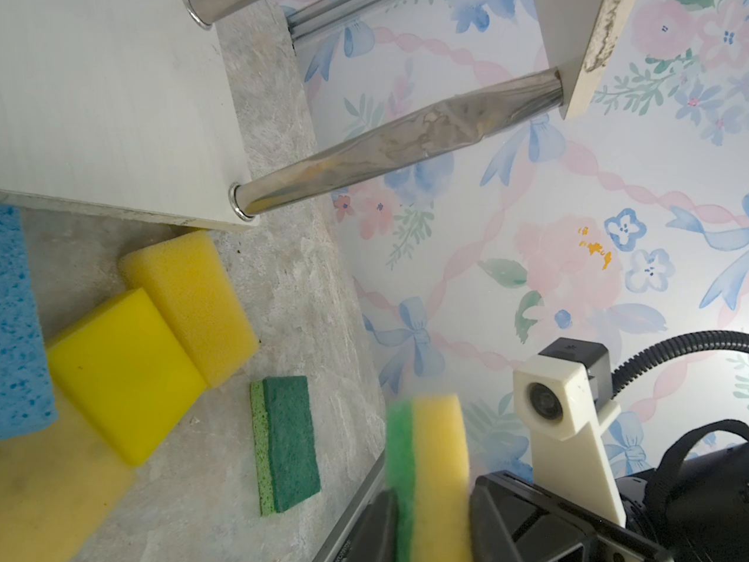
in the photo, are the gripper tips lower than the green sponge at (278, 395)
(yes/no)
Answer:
Yes.
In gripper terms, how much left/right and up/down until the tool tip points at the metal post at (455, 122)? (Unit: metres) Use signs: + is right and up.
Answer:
0.021, 0.056
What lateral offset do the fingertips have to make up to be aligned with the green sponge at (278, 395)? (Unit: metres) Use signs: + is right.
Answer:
-0.150
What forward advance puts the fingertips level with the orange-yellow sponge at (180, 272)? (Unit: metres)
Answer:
0.218
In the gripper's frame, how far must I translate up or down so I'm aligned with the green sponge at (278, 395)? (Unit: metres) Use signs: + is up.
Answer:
-0.183
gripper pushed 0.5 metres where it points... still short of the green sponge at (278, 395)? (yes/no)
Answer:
No.
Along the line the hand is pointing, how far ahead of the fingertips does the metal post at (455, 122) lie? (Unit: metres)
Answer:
0.250
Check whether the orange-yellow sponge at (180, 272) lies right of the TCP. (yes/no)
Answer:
No.
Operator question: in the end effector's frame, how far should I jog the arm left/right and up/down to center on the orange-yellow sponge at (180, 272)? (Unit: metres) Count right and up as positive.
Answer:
-0.191, -0.042
